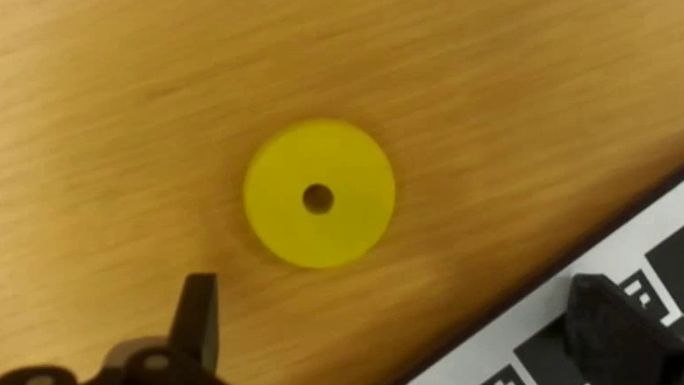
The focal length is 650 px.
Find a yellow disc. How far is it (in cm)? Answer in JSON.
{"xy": [318, 176], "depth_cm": 15.6}
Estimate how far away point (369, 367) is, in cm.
17.8
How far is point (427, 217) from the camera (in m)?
0.17
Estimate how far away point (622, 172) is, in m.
0.17
